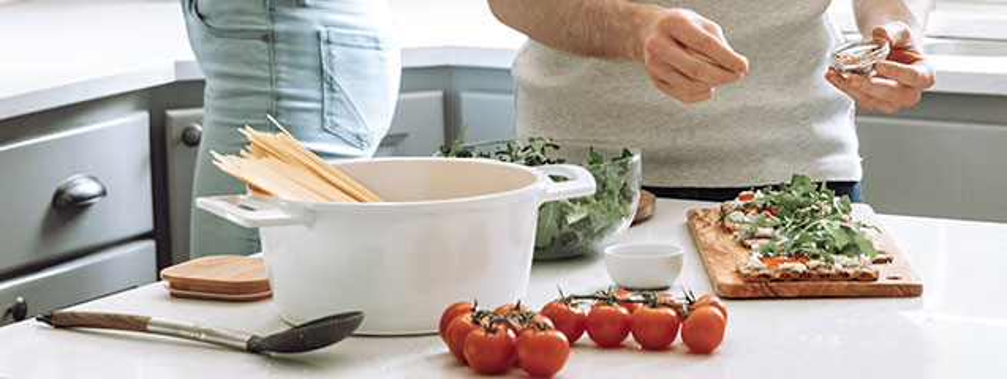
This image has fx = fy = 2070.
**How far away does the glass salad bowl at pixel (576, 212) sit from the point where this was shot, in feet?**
6.9 feet from the camera.

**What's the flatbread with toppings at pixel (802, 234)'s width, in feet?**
0.3 feet

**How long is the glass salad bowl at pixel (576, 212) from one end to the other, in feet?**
Roughly 0.7 feet.

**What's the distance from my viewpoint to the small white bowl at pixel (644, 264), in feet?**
It's roughly 6.6 feet from the lens.

